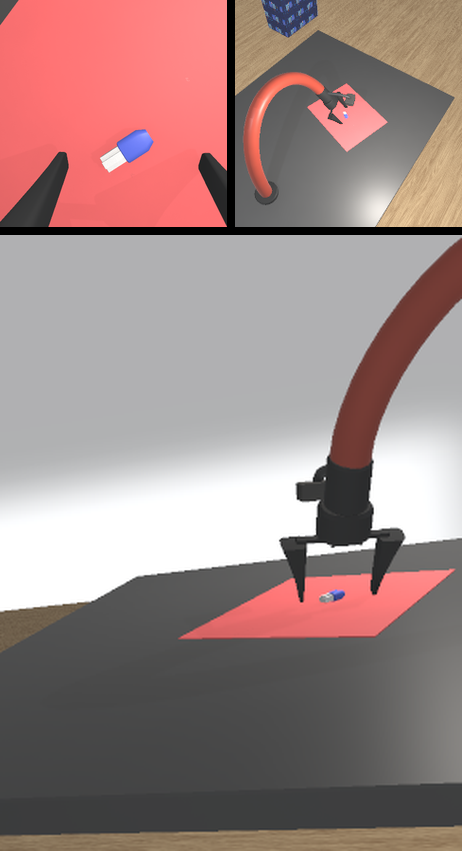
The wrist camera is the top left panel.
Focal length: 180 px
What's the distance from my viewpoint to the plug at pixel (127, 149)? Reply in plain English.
Looks like 11.6 cm.
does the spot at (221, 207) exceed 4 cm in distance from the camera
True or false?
true
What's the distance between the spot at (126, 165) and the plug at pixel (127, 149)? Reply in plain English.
It comes to 1.8 cm.
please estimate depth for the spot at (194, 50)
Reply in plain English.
That's 12.3 cm.
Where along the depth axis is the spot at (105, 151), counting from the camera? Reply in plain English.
12.9 cm or so.
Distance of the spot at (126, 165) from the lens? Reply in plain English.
Approximately 12.7 cm.
